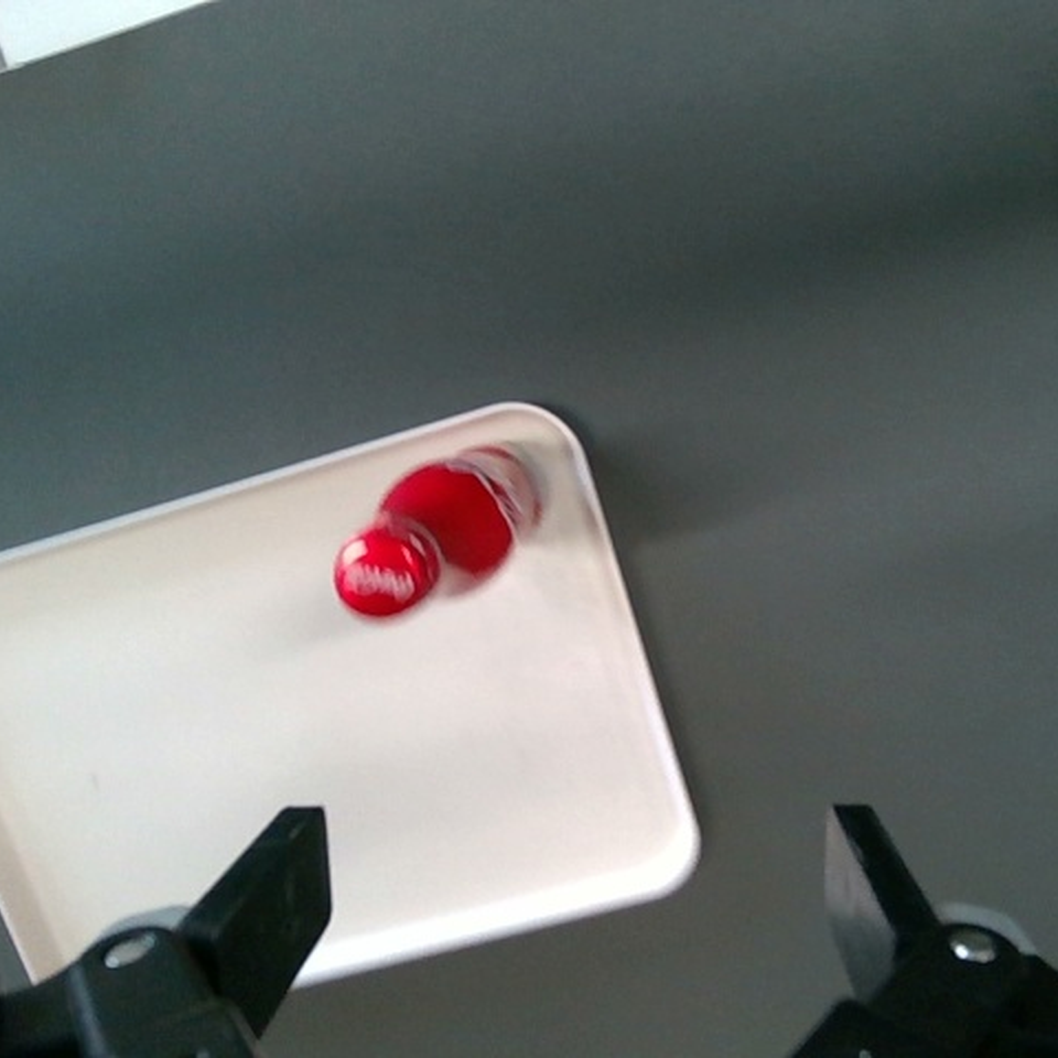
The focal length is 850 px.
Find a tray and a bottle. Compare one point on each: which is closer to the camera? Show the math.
Tray: pixel (241, 728), depth ~ 44.3 cm
Bottle: pixel (437, 532), depth ~ 27.1 cm
Compare the depths: 27.1 < 44.3
Answer: bottle
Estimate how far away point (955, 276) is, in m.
0.402
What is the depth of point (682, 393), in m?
0.413
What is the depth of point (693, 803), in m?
0.445
